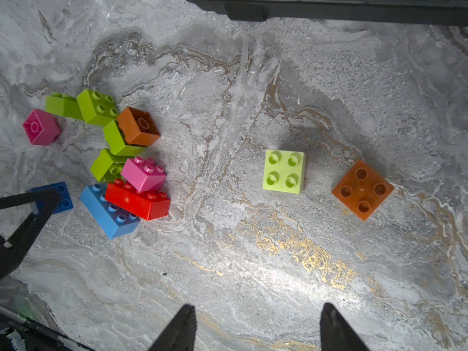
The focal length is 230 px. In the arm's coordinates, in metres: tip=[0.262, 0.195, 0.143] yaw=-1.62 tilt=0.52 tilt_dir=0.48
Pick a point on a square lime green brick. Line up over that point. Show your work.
Square lime green brick: pixel (283, 162)
Going straight down, the gripper lands at: (298, 240)
Gap right in the image: about -0.007 m
Gap up in the image: about 0.068 m
Image right, in the arm's axes = (cos(yaw), sin(yaw)) = (cos(-1.62), sin(-1.62)) = (-0.049, -0.999)
Image up, in the arm's axes = (-sin(yaw), cos(yaw)) = (0.999, -0.049)
Move = gap right * image right + gap up * image up = -0.007 * (-0.049, -0.999) + 0.068 * (0.999, -0.049) = (0.068, 0.004) m
Target = tip + move = (0.262, 0.195) + (0.068, 0.004) = (0.330, 0.199) m
Distance to move = sqrt(0.068^2 + 0.004^2) = 0.068 m
Already lined up (within 0.02 m)? 0.068 >= 0.02, so no
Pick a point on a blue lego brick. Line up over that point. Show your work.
Blue lego brick: pixel (117, 222)
Going straight down, the gripper lands at: (298, 240)
Gap right in the image: about -0.198 m
Gap up in the image: about 0.010 m
Image right, in the arm's axes = (cos(yaw), sin(yaw)) = (cos(-1.62), sin(-1.62)) = (-0.049, -0.999)
Image up, in the arm's axes = (-sin(yaw), cos(yaw)) = (0.999, -0.049)
Move = gap right * image right + gap up * image up = -0.198 * (-0.049, -0.999) + 0.010 * (0.999, -0.049) = (0.020, 0.197) m
Target = tip + move = (0.262, 0.195) + (0.020, 0.197) = (0.282, 0.392) m
Distance to move = sqrt(0.020^2 + 0.197^2) = 0.198 m
Already lined up (within 0.02 m)? 0.198 >= 0.02, so no
